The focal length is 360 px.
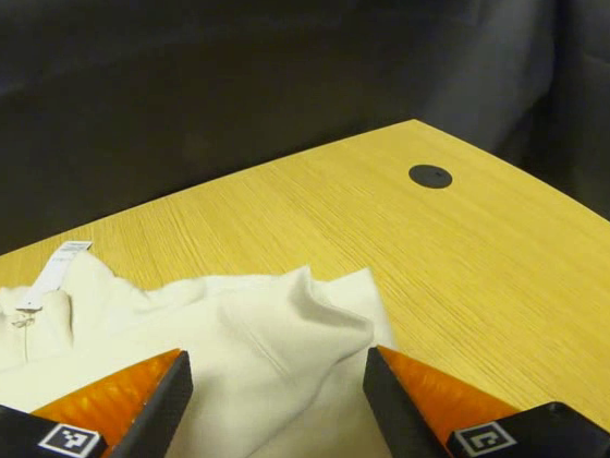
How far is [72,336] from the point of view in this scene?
20.0 cm

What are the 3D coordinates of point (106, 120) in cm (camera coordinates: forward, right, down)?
(25.2, -17.1, -10.6)

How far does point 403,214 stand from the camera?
12.83 inches

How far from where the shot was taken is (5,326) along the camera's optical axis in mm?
186

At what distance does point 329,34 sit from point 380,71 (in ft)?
0.303

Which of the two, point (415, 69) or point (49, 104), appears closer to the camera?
point (49, 104)

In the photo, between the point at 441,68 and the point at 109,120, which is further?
the point at 441,68

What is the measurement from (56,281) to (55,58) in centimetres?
21.2

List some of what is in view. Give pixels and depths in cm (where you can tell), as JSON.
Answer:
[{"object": "wooden table", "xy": [526, 297], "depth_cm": 25.2}, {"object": "cream-white garment", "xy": [254, 384]}]

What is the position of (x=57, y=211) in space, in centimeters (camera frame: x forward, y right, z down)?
(27.7, -24.0, -1.8)

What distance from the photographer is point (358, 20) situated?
312 millimetres

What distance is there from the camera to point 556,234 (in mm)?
310

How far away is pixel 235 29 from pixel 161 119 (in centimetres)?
11.7

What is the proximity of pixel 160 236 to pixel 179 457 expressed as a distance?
213 mm

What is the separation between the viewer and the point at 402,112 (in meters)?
0.449

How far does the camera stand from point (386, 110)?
431mm

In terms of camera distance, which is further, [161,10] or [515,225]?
[515,225]

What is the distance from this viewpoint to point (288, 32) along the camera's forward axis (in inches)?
11.58
